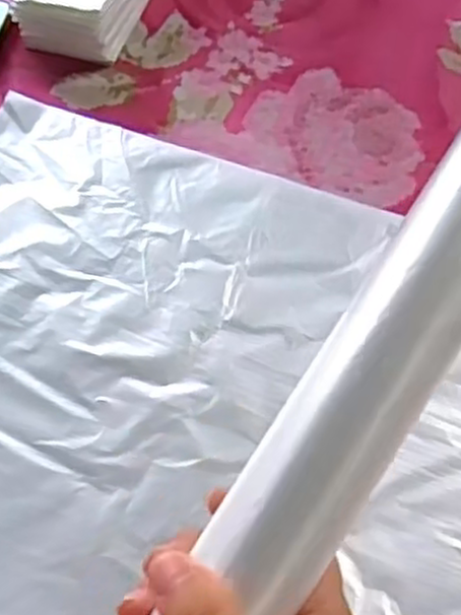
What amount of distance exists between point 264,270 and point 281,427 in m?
0.171

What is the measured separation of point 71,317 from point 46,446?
7.2 cm

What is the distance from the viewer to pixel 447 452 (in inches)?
14.77

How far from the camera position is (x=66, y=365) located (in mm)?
395

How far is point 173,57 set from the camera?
50.1 centimetres

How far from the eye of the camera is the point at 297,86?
0.488 m

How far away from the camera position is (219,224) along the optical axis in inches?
17.05

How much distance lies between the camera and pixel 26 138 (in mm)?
464

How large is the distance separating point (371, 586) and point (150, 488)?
0.363ft

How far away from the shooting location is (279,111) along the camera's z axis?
0.479m

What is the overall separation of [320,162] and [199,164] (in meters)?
0.072

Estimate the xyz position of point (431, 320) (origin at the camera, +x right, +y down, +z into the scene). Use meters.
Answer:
(0.068, 0.005, 0.265)

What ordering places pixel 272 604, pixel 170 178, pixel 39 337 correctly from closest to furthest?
pixel 272 604
pixel 39 337
pixel 170 178

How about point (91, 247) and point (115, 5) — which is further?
point (115, 5)

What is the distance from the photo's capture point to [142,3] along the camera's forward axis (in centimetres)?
51.7

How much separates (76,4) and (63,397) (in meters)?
0.244

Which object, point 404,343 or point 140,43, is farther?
point 140,43

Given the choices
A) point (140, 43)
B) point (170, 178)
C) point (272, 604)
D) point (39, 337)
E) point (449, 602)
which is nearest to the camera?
point (272, 604)

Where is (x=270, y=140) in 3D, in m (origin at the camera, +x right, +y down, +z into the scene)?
(0.024, -0.099, 0.469)

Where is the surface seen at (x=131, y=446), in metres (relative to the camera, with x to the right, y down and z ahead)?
(-0.049, 0.068, 0.375)

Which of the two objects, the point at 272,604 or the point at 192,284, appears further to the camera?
the point at 192,284

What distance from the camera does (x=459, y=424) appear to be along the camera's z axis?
0.382 metres

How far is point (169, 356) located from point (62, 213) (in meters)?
0.109
